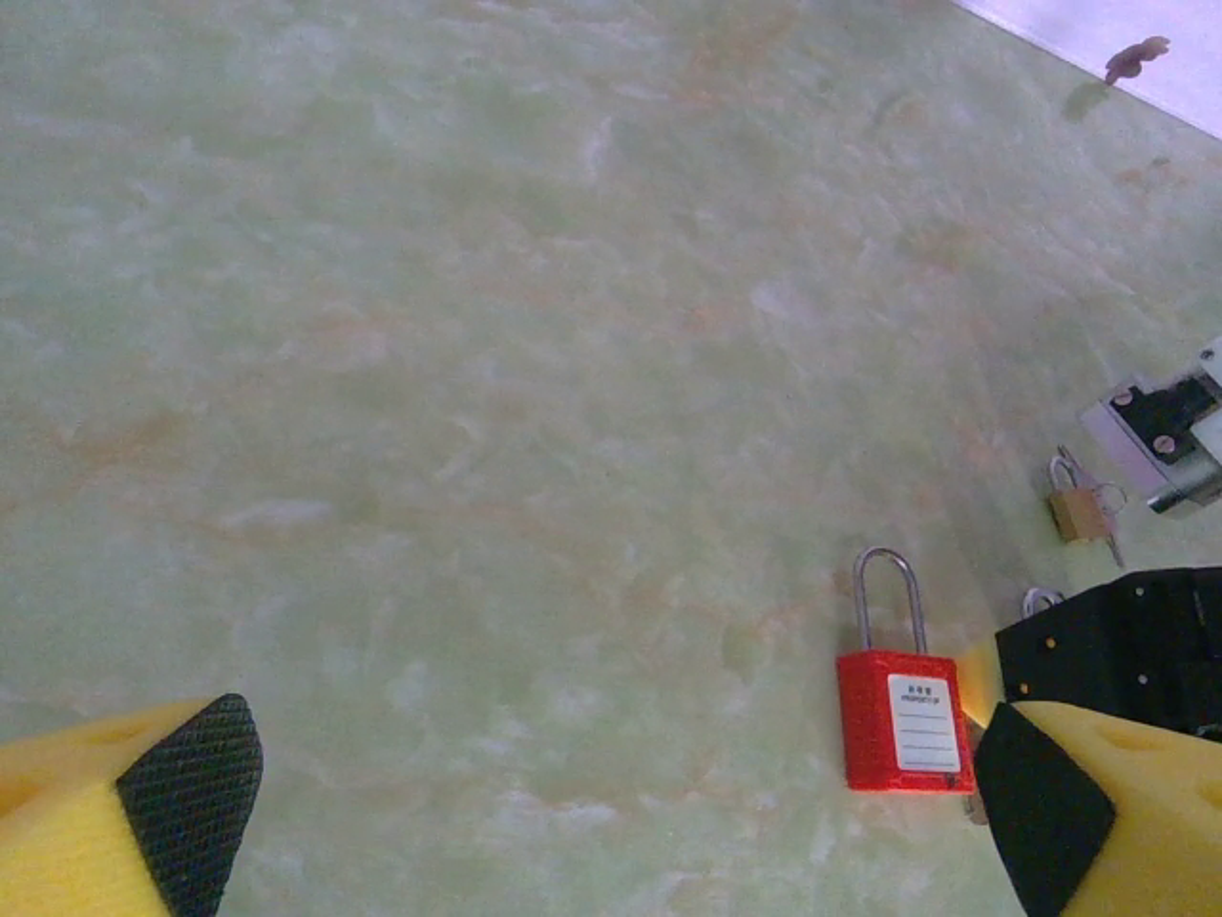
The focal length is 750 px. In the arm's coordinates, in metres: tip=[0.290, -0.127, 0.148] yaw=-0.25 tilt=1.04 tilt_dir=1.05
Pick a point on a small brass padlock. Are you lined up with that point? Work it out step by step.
Small brass padlock: at (1083, 512)
Spot straight below the gripper: (418, 767)
Error right in the picture: about 0.292 m
Error up in the picture: about 0.122 m
Picture right, in the arm's axes = (cos(yaw), sin(yaw)) = (cos(-0.25), sin(-0.25)) = (0.969, -0.247)
Picture up, in the arm's axes = (-sin(yaw), cos(yaw)) = (0.247, 0.969)
Move = error right * picture right + error up * picture up = 0.292 * (0.969, -0.247) + 0.122 * (0.247, 0.969) = (0.313, 0.046) m
New position = tip + move = (0.290, -0.127) + (0.313, 0.046) = (0.603, -0.081) m
Distance to move = sqrt(0.313^2 + 0.046^2) = 0.316 m
Lined up (within 0.02 m)? 0.316 >= 0.02, so no
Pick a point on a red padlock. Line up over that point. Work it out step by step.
Red padlock: at (902, 717)
Spot straight below the gripper: (418, 767)
Error right in the picture: about 0.155 m
Error up in the picture: about 0.021 m
Picture right, in the arm's axes = (cos(yaw), sin(yaw)) = (cos(-0.25), sin(-0.25)) = (0.969, -0.247)
Picture up, in the arm's axes = (-sin(yaw), cos(yaw)) = (0.247, 0.969)
Move = error right * picture right + error up * picture up = 0.155 * (0.969, -0.247) + 0.021 * (0.247, 0.969) = (0.155, -0.018) m
New position = tip + move = (0.290, -0.127) + (0.155, -0.018) = (0.445, -0.145) m
Distance to move = sqrt(0.155^2 + (-0.018)^2) = 0.156 m
Lined up already (within 0.02 m)? 0.156 >= 0.02, so no
